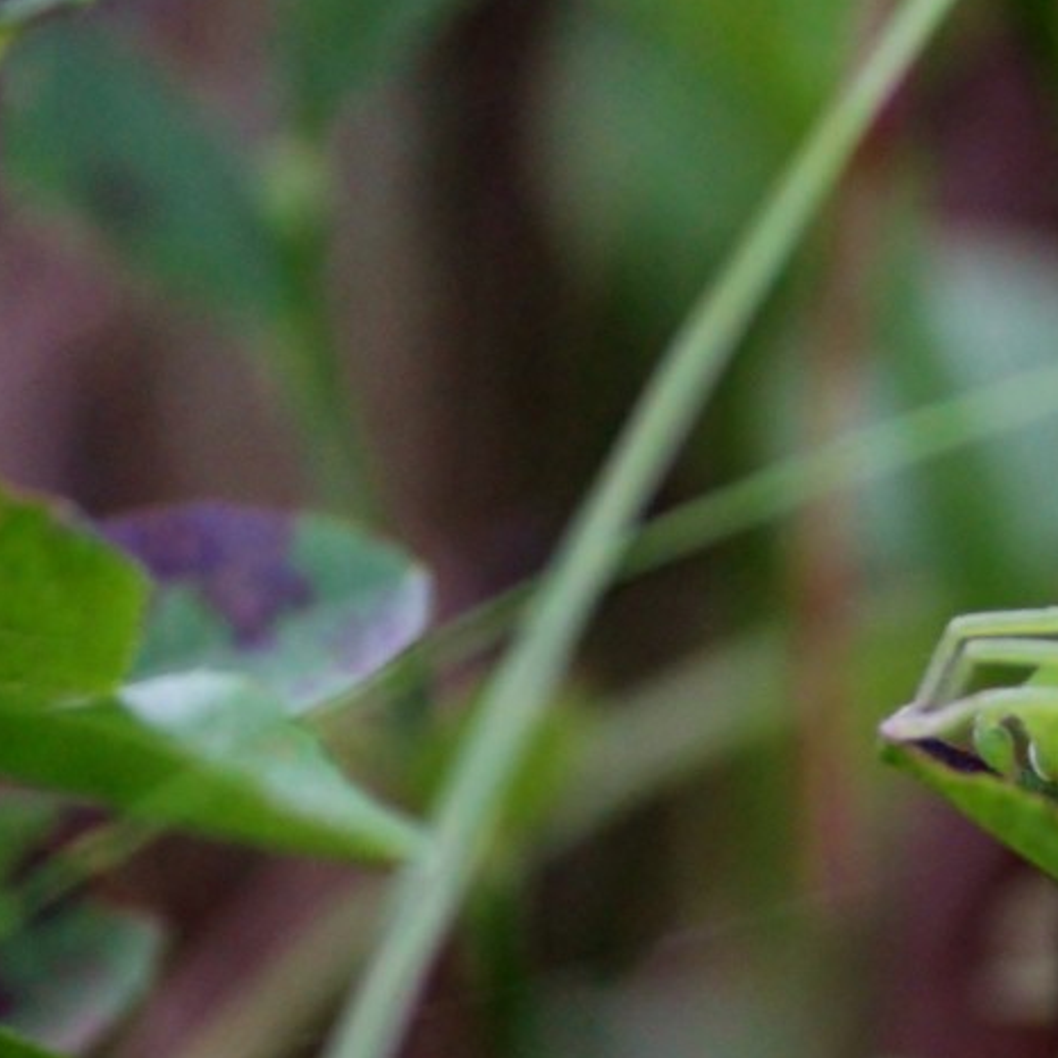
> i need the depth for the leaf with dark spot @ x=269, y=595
Around 6.7 inches
